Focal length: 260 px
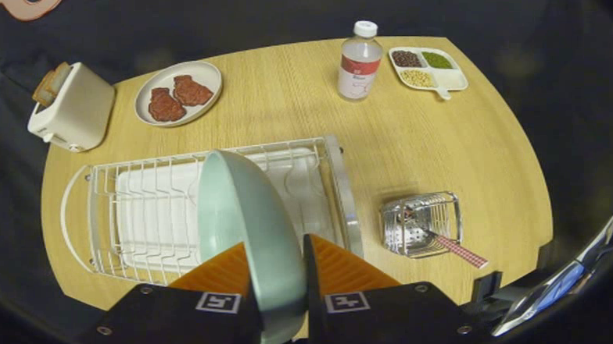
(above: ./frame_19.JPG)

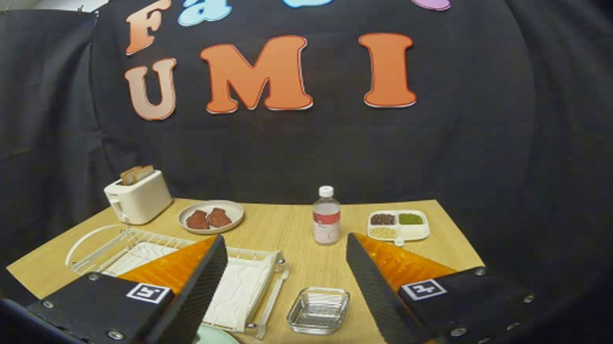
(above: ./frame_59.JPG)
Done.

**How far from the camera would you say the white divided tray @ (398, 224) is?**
60.8 cm

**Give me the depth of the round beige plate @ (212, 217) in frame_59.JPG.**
68.4 cm

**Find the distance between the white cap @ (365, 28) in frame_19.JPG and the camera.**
27.6 cm

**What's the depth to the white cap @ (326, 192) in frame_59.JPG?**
52.5 cm

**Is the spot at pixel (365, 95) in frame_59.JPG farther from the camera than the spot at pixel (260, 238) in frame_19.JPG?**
yes

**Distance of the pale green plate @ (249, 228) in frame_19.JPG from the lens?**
10.2 cm

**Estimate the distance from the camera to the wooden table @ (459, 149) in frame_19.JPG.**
39.6 cm

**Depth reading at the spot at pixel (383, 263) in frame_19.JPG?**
34.9 cm

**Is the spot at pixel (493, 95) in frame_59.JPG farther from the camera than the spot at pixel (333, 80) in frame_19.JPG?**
yes

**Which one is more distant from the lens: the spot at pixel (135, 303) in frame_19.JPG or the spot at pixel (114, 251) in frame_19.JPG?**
the spot at pixel (114, 251) in frame_19.JPG

